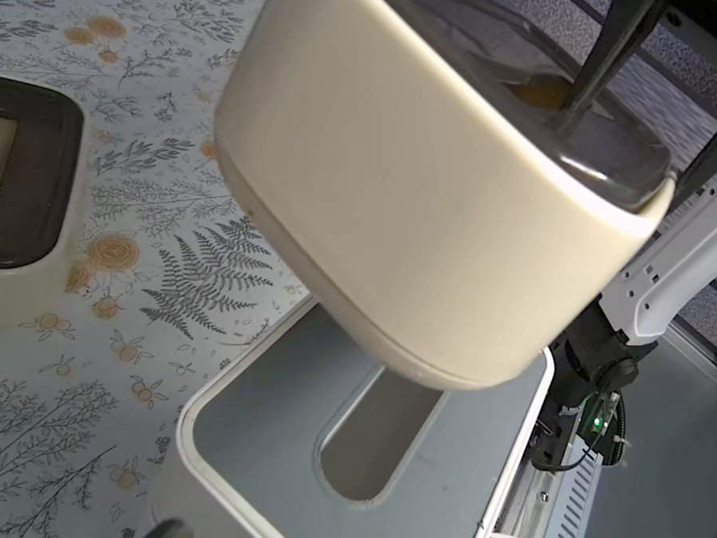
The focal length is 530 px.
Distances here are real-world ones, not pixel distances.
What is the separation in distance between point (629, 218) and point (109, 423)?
0.420 m

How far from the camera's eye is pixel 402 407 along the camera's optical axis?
0.244m

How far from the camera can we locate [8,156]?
1.517 feet

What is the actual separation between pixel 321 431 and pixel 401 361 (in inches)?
4.01

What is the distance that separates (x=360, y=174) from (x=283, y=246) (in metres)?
0.032

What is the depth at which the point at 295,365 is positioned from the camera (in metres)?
0.235

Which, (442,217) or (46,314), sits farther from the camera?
(46,314)

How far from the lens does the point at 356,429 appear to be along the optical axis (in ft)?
0.753

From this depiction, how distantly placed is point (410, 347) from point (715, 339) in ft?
2.844

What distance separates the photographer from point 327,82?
120mm

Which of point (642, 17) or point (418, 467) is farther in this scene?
point (418, 467)

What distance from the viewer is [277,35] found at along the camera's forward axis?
12.9 centimetres

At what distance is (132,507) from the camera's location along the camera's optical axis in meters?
0.408

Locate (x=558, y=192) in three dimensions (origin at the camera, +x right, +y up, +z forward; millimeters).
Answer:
(40, 14, 102)

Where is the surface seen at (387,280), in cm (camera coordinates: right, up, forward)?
(0.7, -0.2, 12.4)

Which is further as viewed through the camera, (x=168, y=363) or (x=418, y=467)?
(x=168, y=363)

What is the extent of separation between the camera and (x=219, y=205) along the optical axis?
600 millimetres

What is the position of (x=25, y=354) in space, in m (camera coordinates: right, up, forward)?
(-0.239, -0.057, 0.445)

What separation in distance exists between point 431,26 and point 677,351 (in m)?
0.814

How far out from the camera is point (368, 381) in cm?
24.5

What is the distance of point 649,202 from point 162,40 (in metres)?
0.730

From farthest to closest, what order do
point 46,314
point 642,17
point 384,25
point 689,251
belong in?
point 46,314, point 689,251, point 642,17, point 384,25

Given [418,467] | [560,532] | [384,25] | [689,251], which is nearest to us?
[384,25]
